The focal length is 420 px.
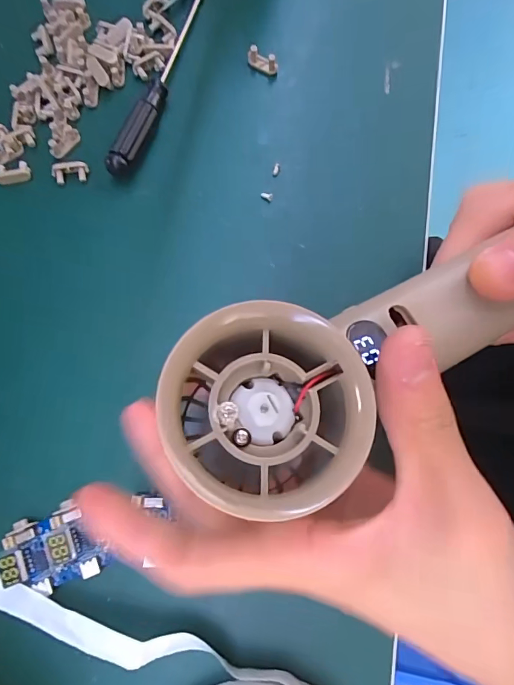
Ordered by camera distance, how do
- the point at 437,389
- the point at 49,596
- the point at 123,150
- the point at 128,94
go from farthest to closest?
the point at 128,94
the point at 123,150
the point at 49,596
the point at 437,389

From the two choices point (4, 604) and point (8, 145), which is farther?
point (8, 145)

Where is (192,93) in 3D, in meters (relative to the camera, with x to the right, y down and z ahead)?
(-0.038, -0.147, 0.252)

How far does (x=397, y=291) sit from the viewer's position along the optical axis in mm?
150

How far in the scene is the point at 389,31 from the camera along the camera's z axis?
0.845 feet

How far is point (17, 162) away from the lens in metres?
0.232

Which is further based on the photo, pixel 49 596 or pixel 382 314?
pixel 49 596

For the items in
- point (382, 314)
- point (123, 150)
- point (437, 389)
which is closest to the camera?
point (437, 389)

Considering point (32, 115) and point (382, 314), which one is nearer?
point (382, 314)

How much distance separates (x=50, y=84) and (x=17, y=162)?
0.053 m

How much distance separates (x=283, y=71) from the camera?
9.88 inches

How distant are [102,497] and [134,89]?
0.753 feet

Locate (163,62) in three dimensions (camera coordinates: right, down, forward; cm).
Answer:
(-5.5, -16.4, 25.0)

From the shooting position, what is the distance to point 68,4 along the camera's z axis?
255 mm

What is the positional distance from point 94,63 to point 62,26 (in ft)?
0.124

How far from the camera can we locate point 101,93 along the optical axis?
0.245 m

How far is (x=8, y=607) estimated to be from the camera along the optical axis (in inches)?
7.20

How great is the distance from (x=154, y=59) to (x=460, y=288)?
221 millimetres

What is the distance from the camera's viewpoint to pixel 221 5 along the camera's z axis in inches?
10.21

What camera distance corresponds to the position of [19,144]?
23.7 centimetres

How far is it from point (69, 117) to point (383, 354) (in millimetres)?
230

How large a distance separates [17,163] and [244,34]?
0.507ft

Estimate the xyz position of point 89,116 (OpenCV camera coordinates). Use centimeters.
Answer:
(-9.6, -13.0, 24.4)
